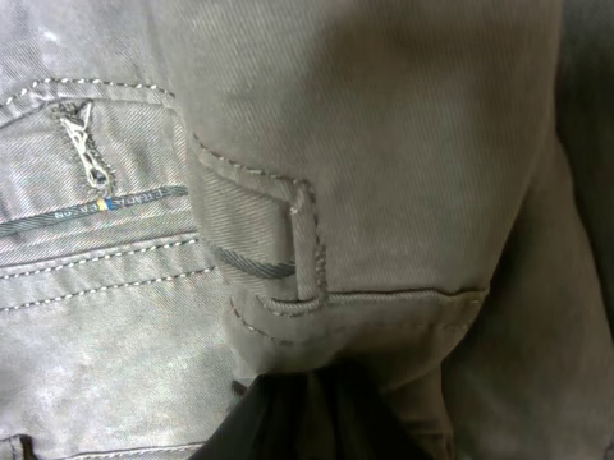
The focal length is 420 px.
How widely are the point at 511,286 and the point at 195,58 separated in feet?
0.26

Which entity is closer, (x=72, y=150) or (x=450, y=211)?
(x=450, y=211)

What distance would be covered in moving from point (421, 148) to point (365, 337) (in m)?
0.04

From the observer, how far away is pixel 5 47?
11.3 centimetres

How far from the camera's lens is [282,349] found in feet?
0.26

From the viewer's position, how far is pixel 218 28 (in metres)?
0.06

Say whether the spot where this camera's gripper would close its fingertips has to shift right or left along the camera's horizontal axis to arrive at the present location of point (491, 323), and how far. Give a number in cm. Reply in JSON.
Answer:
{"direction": "right", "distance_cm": 4.1}

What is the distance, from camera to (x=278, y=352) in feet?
0.26

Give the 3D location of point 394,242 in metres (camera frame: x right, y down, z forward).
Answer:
(0.016, 0.002, 0.075)

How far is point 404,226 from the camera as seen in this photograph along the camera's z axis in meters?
0.07

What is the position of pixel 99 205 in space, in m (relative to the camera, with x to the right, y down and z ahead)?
(-0.060, -0.007, 0.120)

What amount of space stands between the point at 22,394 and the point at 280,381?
0.12m

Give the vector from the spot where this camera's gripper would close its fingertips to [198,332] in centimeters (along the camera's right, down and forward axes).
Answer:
(-3.2, -0.5, 2.5)

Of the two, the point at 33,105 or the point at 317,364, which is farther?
the point at 33,105

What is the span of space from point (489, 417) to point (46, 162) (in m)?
0.14

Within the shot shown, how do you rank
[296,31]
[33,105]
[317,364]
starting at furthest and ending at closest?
[33,105] > [317,364] > [296,31]

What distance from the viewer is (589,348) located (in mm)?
88

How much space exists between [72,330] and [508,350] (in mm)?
131

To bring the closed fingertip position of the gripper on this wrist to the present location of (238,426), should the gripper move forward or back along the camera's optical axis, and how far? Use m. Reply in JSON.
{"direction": "back", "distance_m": 0.032}

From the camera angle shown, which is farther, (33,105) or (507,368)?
(33,105)

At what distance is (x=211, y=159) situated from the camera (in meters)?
0.07

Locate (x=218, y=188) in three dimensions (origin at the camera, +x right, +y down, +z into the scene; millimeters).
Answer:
(-16, -7, 74)

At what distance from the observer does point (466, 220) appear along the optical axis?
75 millimetres

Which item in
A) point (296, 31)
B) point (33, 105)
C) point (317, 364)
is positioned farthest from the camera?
point (33, 105)

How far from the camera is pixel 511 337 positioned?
9.3cm

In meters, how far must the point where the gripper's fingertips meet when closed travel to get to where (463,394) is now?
0.04
